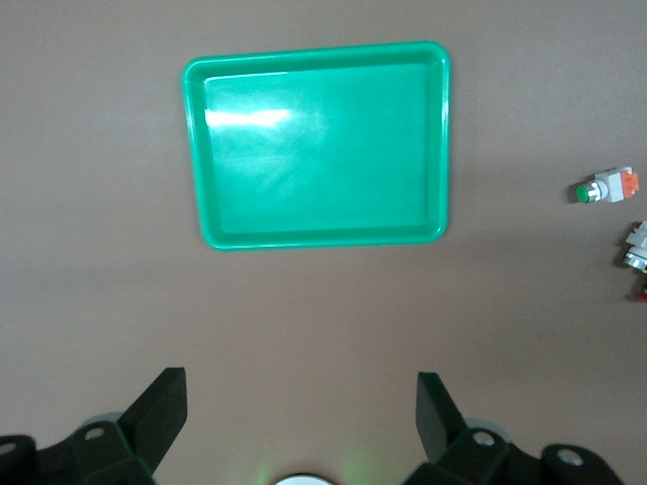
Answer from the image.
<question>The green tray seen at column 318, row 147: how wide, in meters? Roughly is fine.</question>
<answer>roughly 0.34 m</answer>
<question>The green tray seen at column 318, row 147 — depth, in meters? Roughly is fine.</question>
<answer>roughly 0.53 m</answer>
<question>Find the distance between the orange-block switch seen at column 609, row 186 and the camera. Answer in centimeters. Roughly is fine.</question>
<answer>roughly 50 cm</answer>
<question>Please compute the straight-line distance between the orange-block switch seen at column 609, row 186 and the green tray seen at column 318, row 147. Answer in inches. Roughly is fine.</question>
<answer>roughly 15 in</answer>
